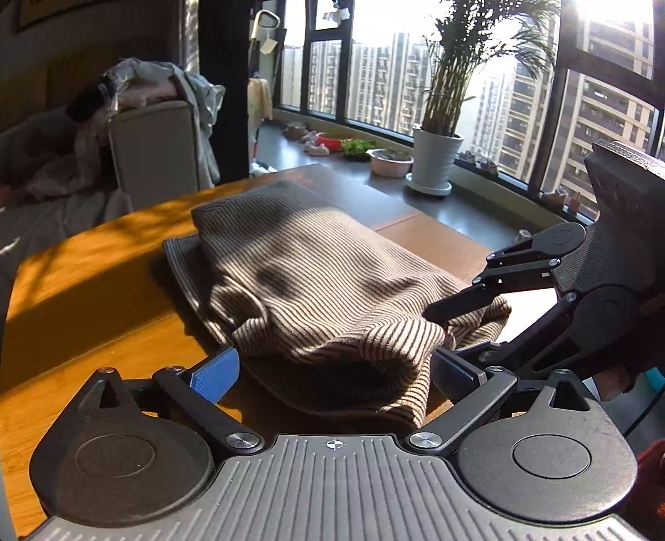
viewer distance to the potted plant near [437, 162] ... 6 ft
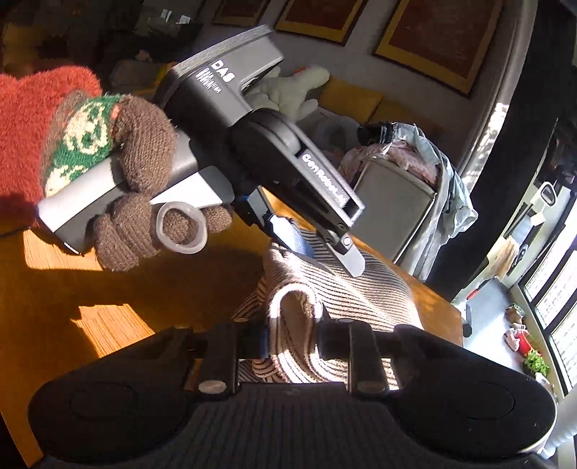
viewer distance to pixel [338, 73] ... 5 ft
